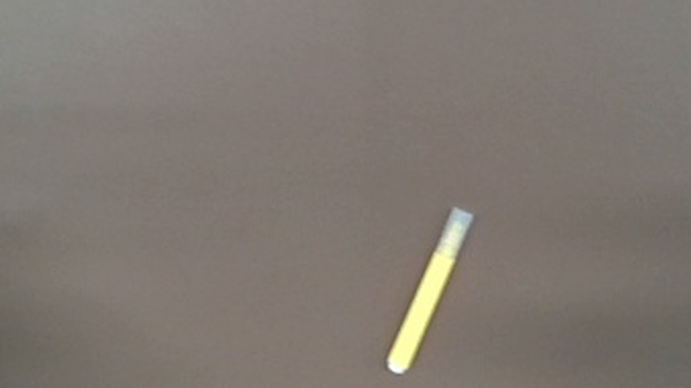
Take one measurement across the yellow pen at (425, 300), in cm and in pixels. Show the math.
Actual size ~ 13.5 cm
Edge pixels: (394, 373), (464, 211)
Size in pixels = sqrt((464 - 394)**2 + (373 - 211)**2) = 176 px
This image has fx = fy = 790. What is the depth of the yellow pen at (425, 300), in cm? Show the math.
Distance from the camera = focal length * actual size / size in pixels = 790 * 13.5 / 176 = 60.6 cm
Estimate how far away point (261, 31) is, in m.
0.557
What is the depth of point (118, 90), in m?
0.578
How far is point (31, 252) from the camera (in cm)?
61.4
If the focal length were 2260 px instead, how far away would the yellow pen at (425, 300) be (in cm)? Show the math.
Distance from the camera = focal length * actual size / size in pixels = 2260 * 13.5 / 176 = 173.4 cm
